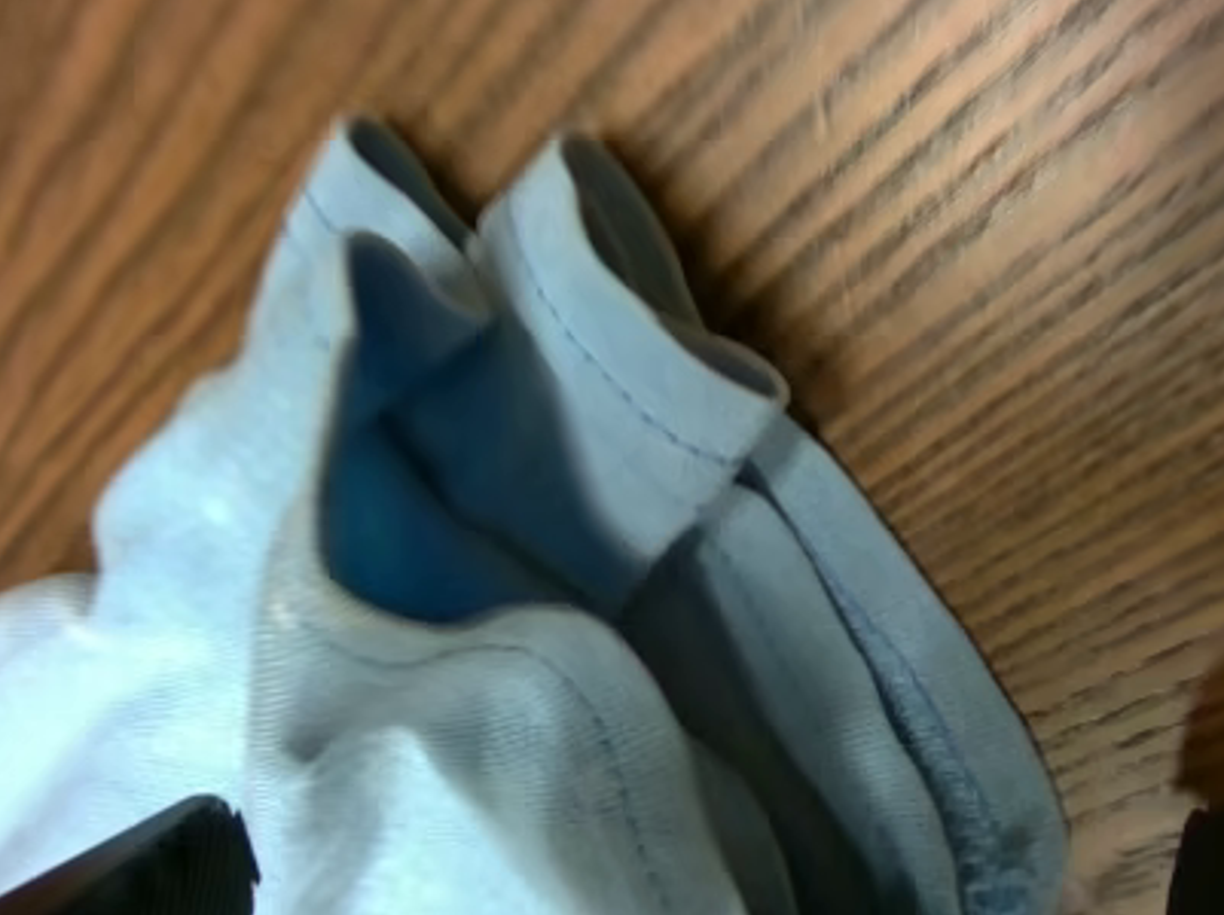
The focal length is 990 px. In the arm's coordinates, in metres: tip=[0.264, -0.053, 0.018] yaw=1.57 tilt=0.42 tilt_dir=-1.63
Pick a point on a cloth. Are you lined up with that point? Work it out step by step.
Cloth: at (575, 648)
Spot straight below the gripper: (792, 722)
Error right in the image ≈ -0.017 m
Error up in the image ≈ 0.016 m
Image right, in the arm's axes = (cos(yaw), sin(yaw)) = (cos(1.57), sin(1.57)) = (0.001, 1.000)
Image up, in the arm's axes = (-sin(yaw), cos(yaw)) = (-1.000, 0.001)
Move = error right × image right + error up × image up = -0.017 × (0.001, 1.000) + 0.016 × (-1.000, 0.001) = (-0.016, -0.017) m
Goal = tip + move = (0.264, -0.053) + (-0.016, -0.017) = (0.248, -0.070) m
Distance to move = √((-0.016)² + (-0.017)²) = 0.023 m
Lined up (within 0.02 m)? 0.023 ≥ 0.02, so no
